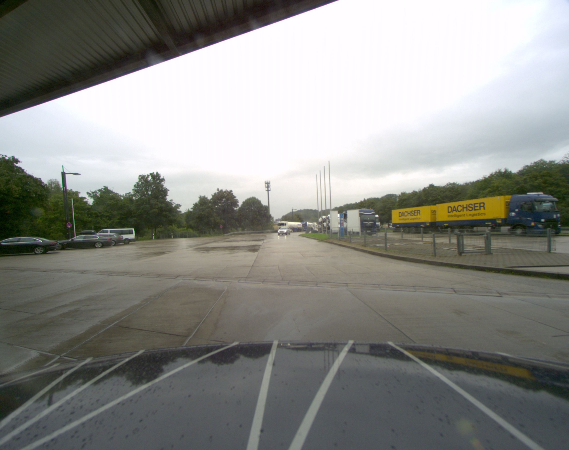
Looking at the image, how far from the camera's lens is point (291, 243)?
21.7 metres

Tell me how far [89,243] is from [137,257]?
1282cm

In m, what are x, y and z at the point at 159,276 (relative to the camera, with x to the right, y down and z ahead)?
(-4.53, 1.85, 7.85)

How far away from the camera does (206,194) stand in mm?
55479

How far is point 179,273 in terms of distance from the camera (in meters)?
8.18

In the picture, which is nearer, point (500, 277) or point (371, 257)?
point (500, 277)

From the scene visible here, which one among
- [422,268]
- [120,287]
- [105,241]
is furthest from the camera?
[105,241]

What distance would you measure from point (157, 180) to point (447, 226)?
162ft

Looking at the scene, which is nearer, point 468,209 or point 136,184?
point 468,209

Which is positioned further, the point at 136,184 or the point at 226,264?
the point at 136,184

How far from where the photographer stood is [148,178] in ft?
139

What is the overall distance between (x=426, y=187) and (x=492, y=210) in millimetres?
36683

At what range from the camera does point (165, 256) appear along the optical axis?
13800 mm

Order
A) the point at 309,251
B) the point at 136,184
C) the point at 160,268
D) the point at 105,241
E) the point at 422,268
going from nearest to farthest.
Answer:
1. the point at 422,268
2. the point at 160,268
3. the point at 309,251
4. the point at 105,241
5. the point at 136,184

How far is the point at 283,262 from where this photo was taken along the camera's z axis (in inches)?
401

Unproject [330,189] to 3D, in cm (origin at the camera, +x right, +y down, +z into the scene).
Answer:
(597, -454, 2939)

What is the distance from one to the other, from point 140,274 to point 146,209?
36557 mm

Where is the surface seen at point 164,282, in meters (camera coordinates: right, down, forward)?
(-3.95, 1.86, 7.09)

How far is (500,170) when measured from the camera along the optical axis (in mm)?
40839

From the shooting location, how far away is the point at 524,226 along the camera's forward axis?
21415 mm

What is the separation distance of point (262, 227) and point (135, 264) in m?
59.8

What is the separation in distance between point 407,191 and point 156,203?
194ft

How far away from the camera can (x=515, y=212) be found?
2174cm
